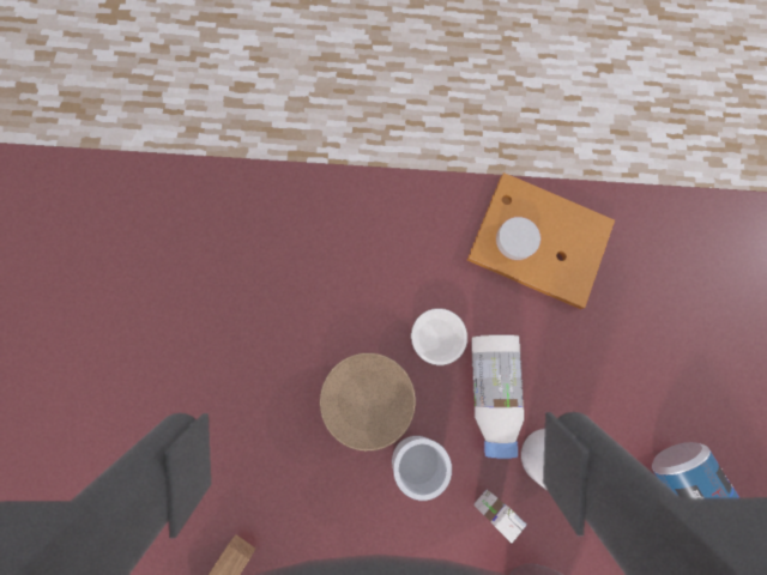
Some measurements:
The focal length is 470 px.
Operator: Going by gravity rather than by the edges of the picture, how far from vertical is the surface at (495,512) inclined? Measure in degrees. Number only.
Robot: 0
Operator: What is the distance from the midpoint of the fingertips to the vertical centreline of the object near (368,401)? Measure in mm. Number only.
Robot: 8
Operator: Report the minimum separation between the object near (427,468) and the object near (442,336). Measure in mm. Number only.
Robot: 70
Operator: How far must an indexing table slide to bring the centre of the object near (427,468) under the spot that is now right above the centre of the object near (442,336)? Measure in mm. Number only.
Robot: 122
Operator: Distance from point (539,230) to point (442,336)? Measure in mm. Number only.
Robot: 155
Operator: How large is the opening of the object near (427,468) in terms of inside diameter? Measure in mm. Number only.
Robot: 43
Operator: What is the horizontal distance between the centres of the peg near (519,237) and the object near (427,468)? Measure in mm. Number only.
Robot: 248
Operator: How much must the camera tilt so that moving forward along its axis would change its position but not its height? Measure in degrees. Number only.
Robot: 78
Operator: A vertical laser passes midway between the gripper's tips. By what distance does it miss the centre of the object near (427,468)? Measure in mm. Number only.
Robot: 81
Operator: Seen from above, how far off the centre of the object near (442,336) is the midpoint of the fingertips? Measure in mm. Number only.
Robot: 100
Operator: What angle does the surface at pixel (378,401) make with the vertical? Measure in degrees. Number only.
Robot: 90
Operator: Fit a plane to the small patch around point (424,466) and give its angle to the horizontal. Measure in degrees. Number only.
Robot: 0
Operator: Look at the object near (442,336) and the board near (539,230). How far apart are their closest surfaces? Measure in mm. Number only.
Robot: 62
